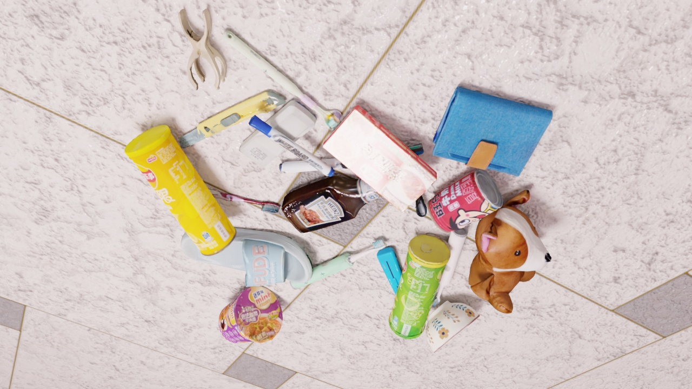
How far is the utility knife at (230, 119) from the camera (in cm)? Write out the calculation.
Edges: (178, 141), (283, 95)
Physical size across the view ≈ 16.5 cm
Apparent size = √((283 - 178)² + (141 - 95)²) = 115 px
Focal length ≈ 500 px
Depth = focal length × physical size / apparent size = 500 × 16.5 / 115 = 71.7 cm
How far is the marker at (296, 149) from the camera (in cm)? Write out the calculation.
Edges: (250, 118), (333, 174)
Physical size across the view ≈ 14.2 cm
Apparent size = √((333 - 250)² + (174 - 118)²) = 100 px
Depth = focal length × physical size / apparent size = 500 × 14.2 / 100 = 71.0 cm
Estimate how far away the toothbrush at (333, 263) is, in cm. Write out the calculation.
Edges: (291, 285), (386, 242)
Physical size across the view ≈ 19.2 cm
Apparent size = √((386 - 291)² + (285 - 242)²) = 104 px
Depth = focal length × physical size / apparent size = 500 × 19.2 / 104 = 92.3 cm
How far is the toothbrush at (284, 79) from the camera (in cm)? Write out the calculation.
Edges: (227, 29), (338, 123)
Physical size across the view ≈ 19.3 cm
Apparent size = √((338 - 227)² + (123 - 29)²) = 145 px
Depth = focal length × physical size / apparent size = 500 × 19.3 / 145 = 66.6 cm
